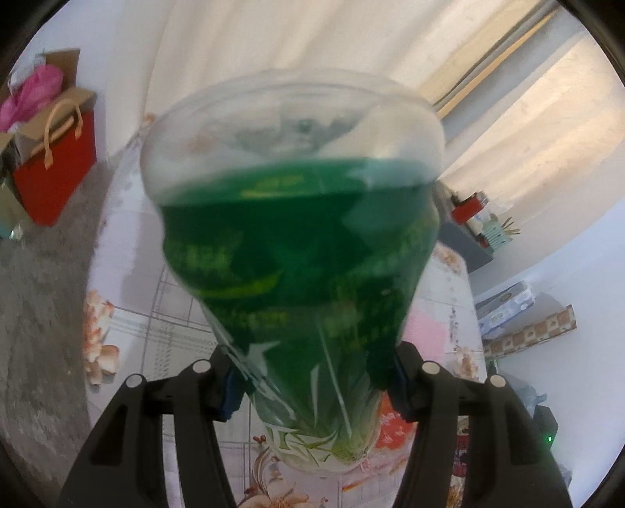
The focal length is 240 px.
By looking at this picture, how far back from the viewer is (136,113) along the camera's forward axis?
60.4 cm

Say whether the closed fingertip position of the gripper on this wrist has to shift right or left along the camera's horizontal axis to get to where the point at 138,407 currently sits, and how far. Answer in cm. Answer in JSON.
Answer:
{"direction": "left", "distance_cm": 5.2}

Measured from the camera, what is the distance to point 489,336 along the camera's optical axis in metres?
1.369

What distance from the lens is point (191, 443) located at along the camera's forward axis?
4.2 cm

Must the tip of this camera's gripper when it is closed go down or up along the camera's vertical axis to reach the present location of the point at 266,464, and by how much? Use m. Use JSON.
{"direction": "down", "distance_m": 0.160}

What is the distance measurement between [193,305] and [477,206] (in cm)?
109.4

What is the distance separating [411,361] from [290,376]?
0.047m

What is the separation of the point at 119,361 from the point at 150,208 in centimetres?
16.9

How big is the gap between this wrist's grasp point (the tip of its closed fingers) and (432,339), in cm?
32.9

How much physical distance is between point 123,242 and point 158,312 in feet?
0.285

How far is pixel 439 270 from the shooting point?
469mm

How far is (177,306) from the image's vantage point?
20.3 centimetres

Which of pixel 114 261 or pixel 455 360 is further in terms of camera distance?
pixel 455 360

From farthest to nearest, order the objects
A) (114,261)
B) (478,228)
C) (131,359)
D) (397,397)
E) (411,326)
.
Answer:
(478,228) → (411,326) → (114,261) → (131,359) → (397,397)

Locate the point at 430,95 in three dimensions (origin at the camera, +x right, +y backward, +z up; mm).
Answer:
(440, -657, 625)

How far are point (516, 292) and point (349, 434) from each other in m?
1.589

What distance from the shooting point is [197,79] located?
0.603 metres

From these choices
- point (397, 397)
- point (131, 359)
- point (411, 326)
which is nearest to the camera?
point (397, 397)

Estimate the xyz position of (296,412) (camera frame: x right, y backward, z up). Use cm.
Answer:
(-0.6, -7.3, -5.3)

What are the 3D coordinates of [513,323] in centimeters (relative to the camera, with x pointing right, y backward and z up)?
(150.3, -128.3, -45.1)

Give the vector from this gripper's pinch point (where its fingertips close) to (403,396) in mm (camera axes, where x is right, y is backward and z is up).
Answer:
(32, 60, -12)

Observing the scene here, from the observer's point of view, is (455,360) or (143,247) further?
(455,360)

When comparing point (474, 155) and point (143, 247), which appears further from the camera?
point (474, 155)

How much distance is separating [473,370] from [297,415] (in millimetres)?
502

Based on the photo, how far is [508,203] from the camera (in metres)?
1.075

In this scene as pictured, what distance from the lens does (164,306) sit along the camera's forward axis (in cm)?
19.6

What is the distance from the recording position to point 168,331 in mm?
188
